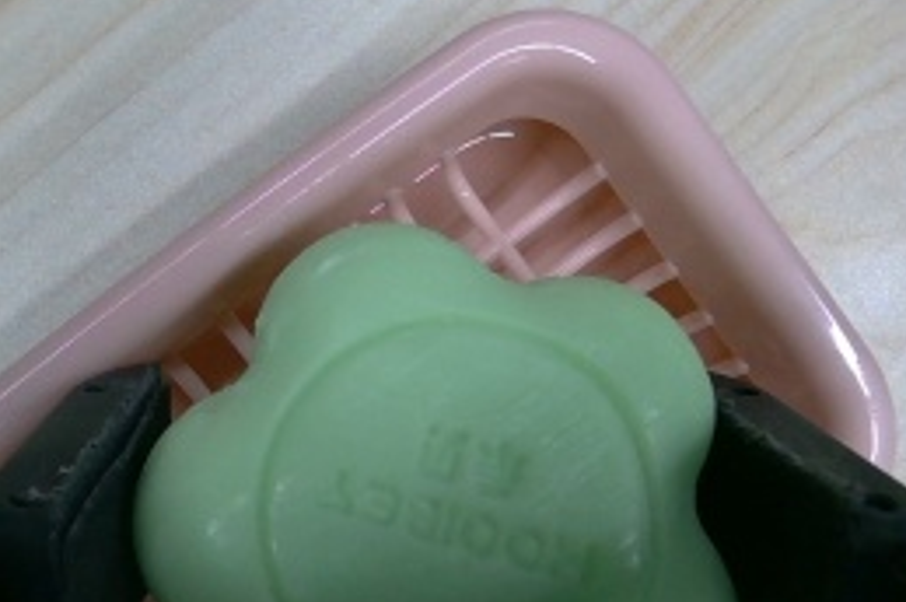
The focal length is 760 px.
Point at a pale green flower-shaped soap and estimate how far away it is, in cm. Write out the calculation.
Location: (421, 540)
Endpoints: (138, 540), (694, 476)
Size in pixels = √((694 − 138)² + (540 − 476)²) = 560 px
Physical size ≈ 5.6 cm
Depth = focal length × physical size / size in pixels = 760 × 5.6 / 560 = 7.6 cm
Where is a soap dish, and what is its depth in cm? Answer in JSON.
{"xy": [536, 148], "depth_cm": 11.7}
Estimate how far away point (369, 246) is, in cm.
7.8
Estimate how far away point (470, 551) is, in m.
0.072
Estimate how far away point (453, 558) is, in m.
0.072
